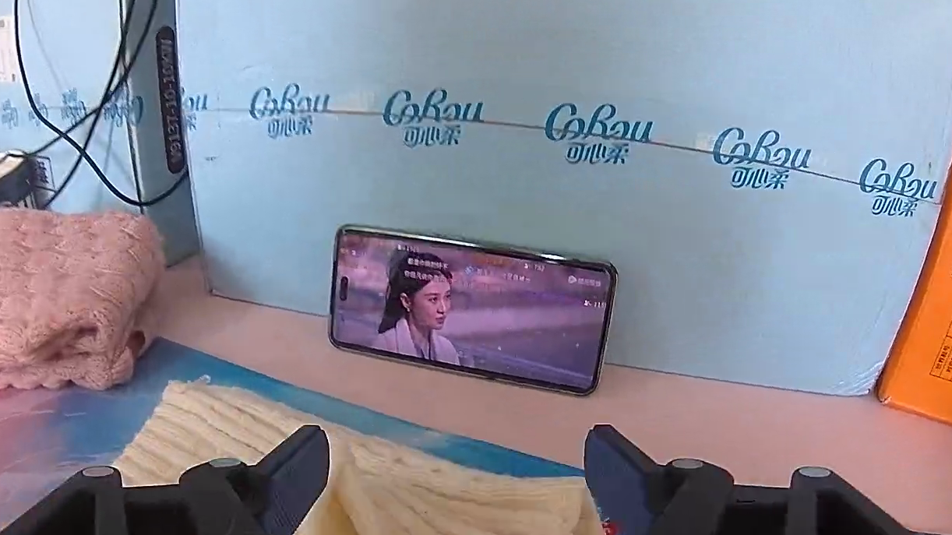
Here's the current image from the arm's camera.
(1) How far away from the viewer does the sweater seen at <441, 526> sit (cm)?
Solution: 20.2 cm
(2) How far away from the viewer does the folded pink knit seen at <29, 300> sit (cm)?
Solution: 27.3 cm
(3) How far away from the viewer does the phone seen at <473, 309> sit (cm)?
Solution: 32.5 cm
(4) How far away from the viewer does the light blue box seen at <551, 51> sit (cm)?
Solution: 26.9 cm
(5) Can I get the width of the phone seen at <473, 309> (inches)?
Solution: 3.0 in
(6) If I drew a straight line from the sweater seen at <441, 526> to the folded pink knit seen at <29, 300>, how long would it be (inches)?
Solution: 10.4 in
